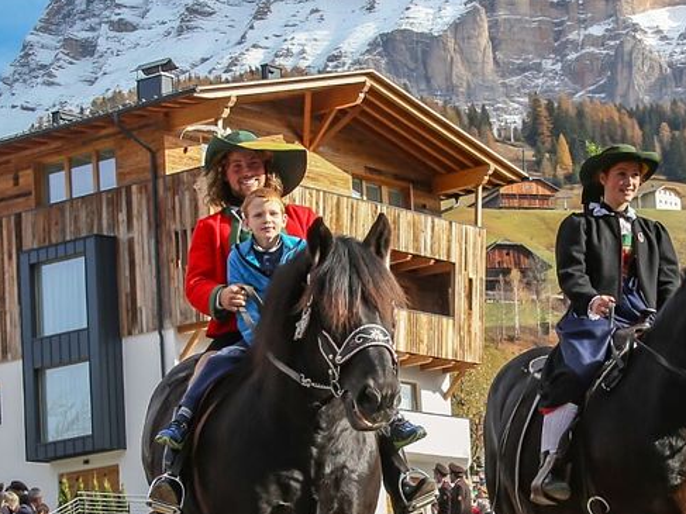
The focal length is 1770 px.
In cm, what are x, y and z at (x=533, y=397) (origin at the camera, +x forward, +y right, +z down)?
(1042, 112, 84)

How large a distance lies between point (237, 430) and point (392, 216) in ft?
138

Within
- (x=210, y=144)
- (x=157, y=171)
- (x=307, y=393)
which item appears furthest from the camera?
(x=157, y=171)

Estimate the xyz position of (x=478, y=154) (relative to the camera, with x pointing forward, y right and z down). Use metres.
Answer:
(53.67, 4.10, -3.13)

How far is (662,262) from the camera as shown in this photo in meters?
10.4

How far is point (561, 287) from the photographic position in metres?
9.98

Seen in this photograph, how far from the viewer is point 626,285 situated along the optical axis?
33.6 ft

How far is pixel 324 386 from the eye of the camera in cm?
821

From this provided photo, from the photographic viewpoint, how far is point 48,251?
2102 inches

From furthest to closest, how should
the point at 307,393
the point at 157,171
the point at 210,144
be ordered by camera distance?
the point at 157,171
the point at 210,144
the point at 307,393

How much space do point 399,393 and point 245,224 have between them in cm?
206

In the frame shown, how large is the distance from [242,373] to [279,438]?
2.13 feet

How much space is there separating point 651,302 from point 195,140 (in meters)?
41.3

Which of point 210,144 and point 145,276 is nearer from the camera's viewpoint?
point 210,144

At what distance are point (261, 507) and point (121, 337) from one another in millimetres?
44237

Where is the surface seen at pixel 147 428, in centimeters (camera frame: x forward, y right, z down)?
(1048, -113, 100)

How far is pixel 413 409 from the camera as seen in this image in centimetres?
5331

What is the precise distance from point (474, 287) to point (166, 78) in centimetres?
1117

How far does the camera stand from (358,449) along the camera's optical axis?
845 cm

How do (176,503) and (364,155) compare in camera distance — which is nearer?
(176,503)

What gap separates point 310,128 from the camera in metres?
49.9

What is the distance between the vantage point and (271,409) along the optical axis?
333 inches
